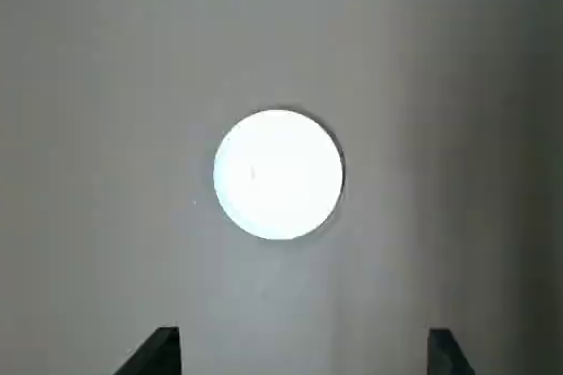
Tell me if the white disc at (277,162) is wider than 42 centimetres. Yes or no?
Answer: No.
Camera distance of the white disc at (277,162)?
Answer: Somewhere near 61.6 centimetres.
